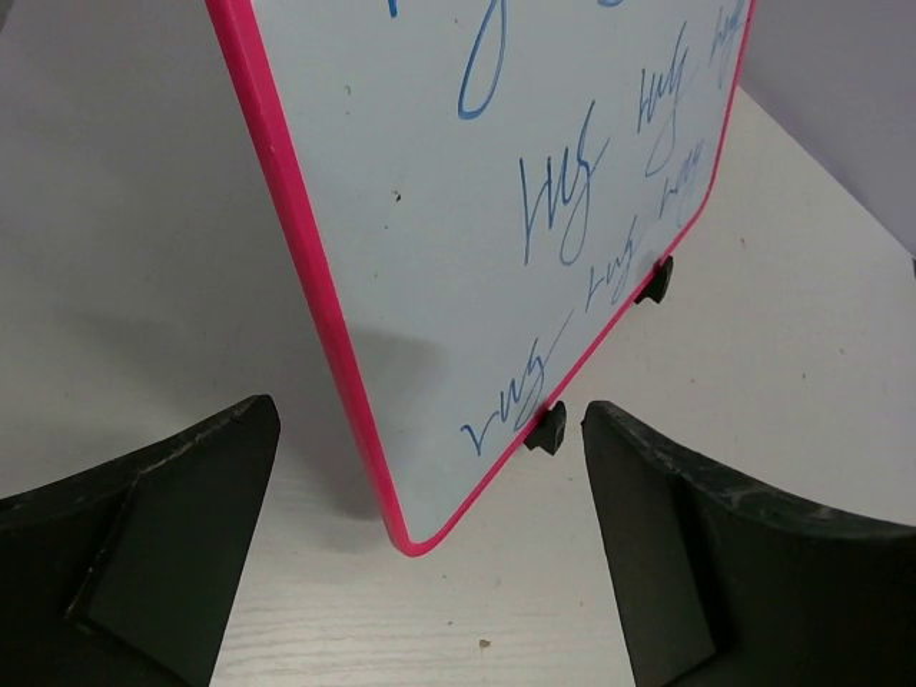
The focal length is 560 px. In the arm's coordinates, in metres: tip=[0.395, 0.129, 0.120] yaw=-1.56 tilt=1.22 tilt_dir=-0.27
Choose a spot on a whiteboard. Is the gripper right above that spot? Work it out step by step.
Whiteboard: pixel (484, 165)
Where the gripper would land: (375, 421)
Offset right in the image ≈ 0.015 m
Offset up in the image ≈ 0.075 m
Image right, in the arm's axes = (cos(yaw), sin(yaw)) = (cos(-1.56), sin(-1.56)) = (0.011, -1.000)
Image up, in the arm's axes = (-sin(yaw), cos(yaw)) = (1.000, 0.011)
Move = offset right * image right + offset up * image up = 0.015 * (0.011, -1.000) + 0.075 * (1.000, 0.011) = (0.075, -0.014) m
Goal = tip + move = (0.395, 0.129) + (0.075, -0.014) = (0.470, 0.115) m
Distance to move = sqrt(0.075^2 + (-0.014)^2) = 0.076 m
Lined up (within 0.02 m)? 0.076 >= 0.02, so no
